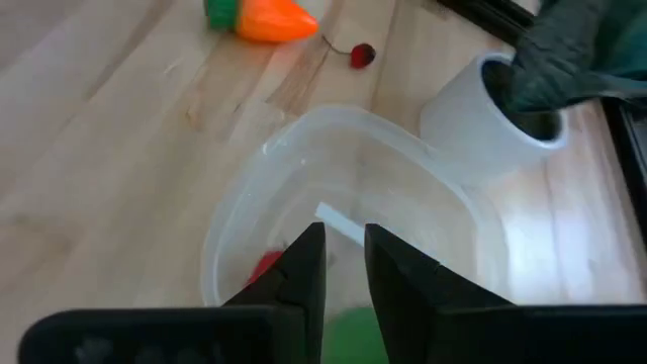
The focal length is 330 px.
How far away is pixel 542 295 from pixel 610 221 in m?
0.163

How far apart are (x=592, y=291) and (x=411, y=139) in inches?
9.37

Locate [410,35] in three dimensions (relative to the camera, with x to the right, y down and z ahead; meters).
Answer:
(0.101, -0.164, 0.368)

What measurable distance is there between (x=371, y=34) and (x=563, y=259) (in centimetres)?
28.8

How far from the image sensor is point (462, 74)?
27.0cm

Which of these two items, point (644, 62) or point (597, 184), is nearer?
point (644, 62)

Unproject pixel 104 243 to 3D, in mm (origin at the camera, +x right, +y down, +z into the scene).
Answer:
(-117, 33, 176)

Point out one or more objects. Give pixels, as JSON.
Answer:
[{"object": "clear tupperware", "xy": [302, 126]}]

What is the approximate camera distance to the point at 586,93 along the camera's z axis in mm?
214

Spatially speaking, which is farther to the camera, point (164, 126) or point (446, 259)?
point (446, 259)

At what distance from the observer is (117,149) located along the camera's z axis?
200 mm

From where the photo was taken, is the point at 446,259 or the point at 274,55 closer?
the point at 446,259

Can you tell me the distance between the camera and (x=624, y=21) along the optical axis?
0.171m

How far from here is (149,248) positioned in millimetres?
183

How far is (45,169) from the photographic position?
0.181 m

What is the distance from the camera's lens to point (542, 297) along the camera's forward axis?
0.899 feet

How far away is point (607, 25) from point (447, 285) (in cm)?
19.8

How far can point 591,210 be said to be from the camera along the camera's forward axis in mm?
354
